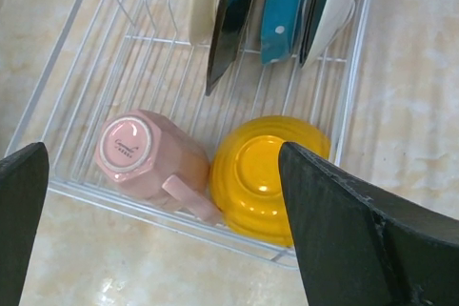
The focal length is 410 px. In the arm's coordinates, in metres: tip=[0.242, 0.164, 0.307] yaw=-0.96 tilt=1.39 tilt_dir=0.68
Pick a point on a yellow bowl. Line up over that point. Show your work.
Yellow bowl: pixel (246, 176)
Going straight down, the gripper lands at: (277, 254)
Offset right in the picture ≈ -0.011 m
Offset up in the picture ≈ 0.057 m
Picture right, in the arm's axes = (cos(yaw), sin(yaw)) = (cos(-0.96), sin(-0.96)) = (0.574, -0.819)
Picture up, in the arm's axes = (-sin(yaw), cos(yaw)) = (0.819, 0.574)
Move = offset right * picture right + offset up * picture up = -0.011 * (0.574, -0.819) + 0.057 * (0.819, 0.574) = (0.040, 0.042) m
Target = tip + move = (0.242, 0.164) + (0.040, 0.042) = (0.282, 0.206) m
Distance to move = sqrt(0.040^2 + 0.042^2) = 0.058 m
Lined up to begin with (within 0.02 m)? 0.058 >= 0.02, so no
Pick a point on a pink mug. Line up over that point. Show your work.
Pink mug: pixel (149, 157)
Going straight down, the gripper lands at: (277, 254)
Offset right in the picture ≈ -0.075 m
Offset up in the picture ≈ 0.061 m
Picture right, in the arm's axes = (cos(yaw), sin(yaw)) = (cos(-0.96), sin(-0.96)) = (0.574, -0.819)
Picture up, in the arm's axes = (-sin(yaw), cos(yaw)) = (0.819, 0.574)
Move = offset right * picture right + offset up * picture up = -0.075 * (0.574, -0.819) + 0.061 * (0.819, 0.574) = (0.007, 0.096) m
Target = tip + move = (0.242, 0.164) + (0.007, 0.096) = (0.249, 0.260) m
Distance to move = sqrt(0.007^2 + 0.096^2) = 0.096 m
Lined up to begin with (within 0.02 m)? 0.096 >= 0.02, so no
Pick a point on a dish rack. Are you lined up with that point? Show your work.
Dish rack: pixel (125, 64)
Going straight down, the gripper lands at: (277, 254)
Offset right in the picture ≈ -0.171 m
Offset up in the picture ≈ 0.246 m
Picture right, in the arm's axes = (cos(yaw), sin(yaw)) = (cos(-0.96), sin(-0.96)) = (0.574, -0.819)
Picture up, in the arm's axes = (-sin(yaw), cos(yaw)) = (0.819, 0.574)
Move = offset right * picture right + offset up * picture up = -0.171 * (0.574, -0.819) + 0.246 * (0.819, 0.574) = (0.103, 0.281) m
Target = tip + move = (0.242, 0.164) + (0.103, 0.281) = (0.345, 0.445) m
Distance to move = sqrt(0.103^2 + 0.281^2) = 0.299 m
Lined up (within 0.02 m)? 0.299 >= 0.02, so no
